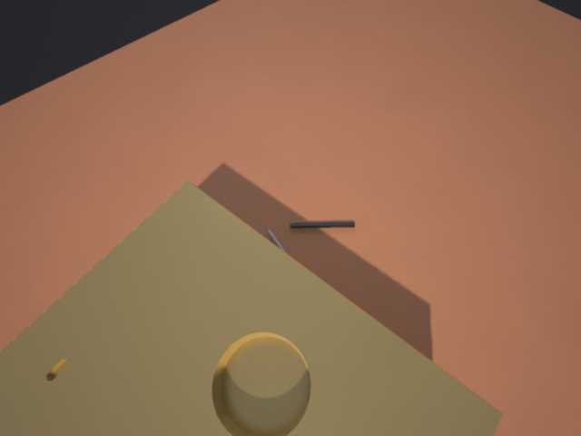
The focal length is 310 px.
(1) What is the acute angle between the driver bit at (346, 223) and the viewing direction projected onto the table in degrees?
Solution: About 89 degrees
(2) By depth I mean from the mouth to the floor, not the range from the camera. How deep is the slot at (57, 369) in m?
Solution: About 0.003 meters
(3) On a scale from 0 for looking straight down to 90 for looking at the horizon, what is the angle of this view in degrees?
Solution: About 27 degrees
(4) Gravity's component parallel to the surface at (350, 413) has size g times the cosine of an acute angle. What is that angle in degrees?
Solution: About 90 degrees
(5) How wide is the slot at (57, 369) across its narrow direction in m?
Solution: About 0.005 meters
